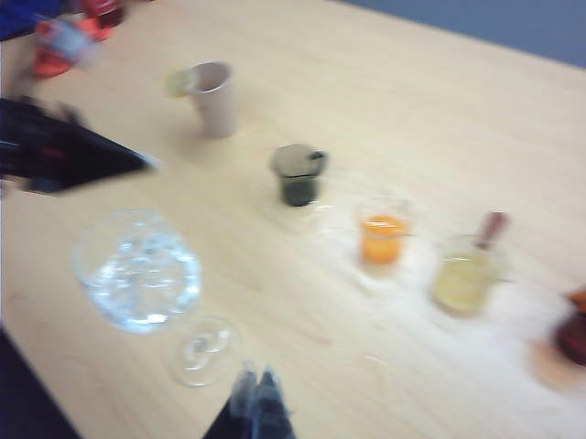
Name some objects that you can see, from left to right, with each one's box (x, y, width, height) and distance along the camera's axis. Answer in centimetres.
- beige cup: [188, 61, 50, 77]; 57.6 cm
- glass of orange liquid: [357, 195, 55, 69]; 47.2 cm
- orange plastic object: [362, 215, 45, 48]; 46.1 cm
- glass of yellow liquid: [432, 235, 73, 79]; 43.5 cm

